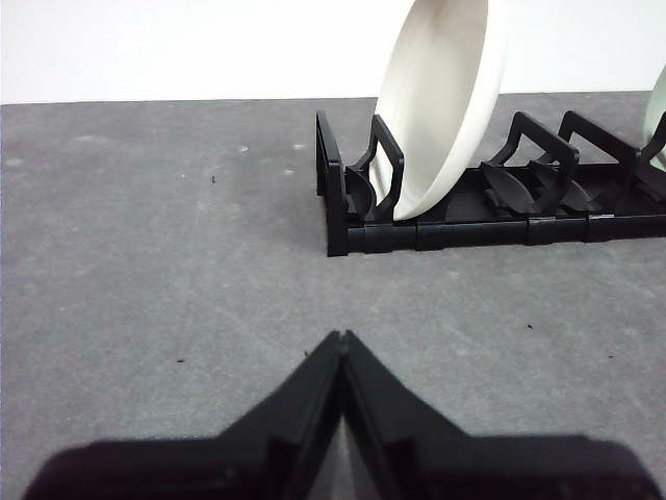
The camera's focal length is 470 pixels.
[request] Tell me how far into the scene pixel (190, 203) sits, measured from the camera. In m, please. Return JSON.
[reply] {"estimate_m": 0.432}
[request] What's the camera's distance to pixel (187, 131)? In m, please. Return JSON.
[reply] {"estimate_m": 0.585}
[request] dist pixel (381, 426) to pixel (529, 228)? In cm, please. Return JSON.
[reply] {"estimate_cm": 33.5}
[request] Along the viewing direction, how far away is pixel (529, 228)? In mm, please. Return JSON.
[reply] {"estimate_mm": 379}
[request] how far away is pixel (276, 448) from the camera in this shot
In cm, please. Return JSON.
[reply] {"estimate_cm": 6.0}
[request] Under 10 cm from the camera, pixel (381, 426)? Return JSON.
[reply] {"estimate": true}
